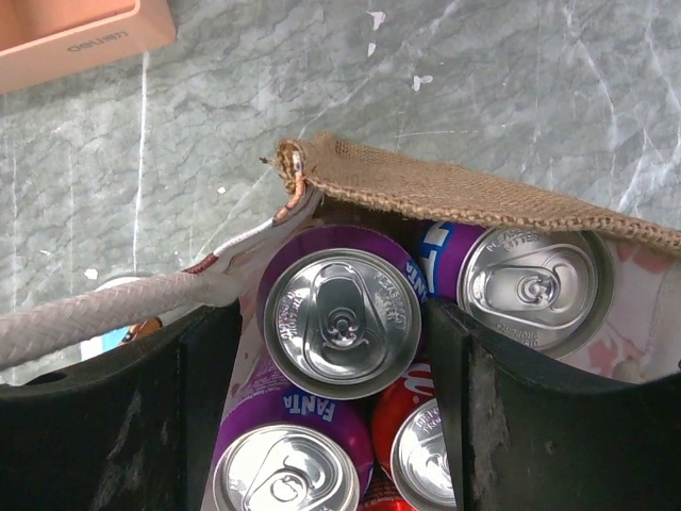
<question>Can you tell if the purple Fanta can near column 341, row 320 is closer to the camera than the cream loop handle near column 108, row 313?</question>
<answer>No.</answer>
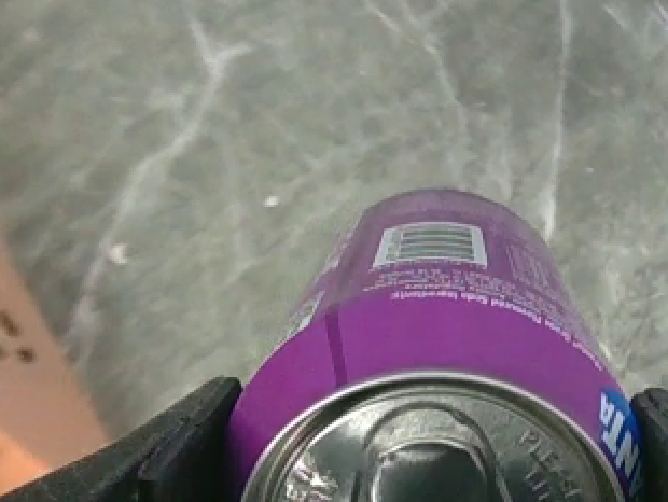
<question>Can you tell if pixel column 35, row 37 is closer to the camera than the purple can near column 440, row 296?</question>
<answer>No.</answer>
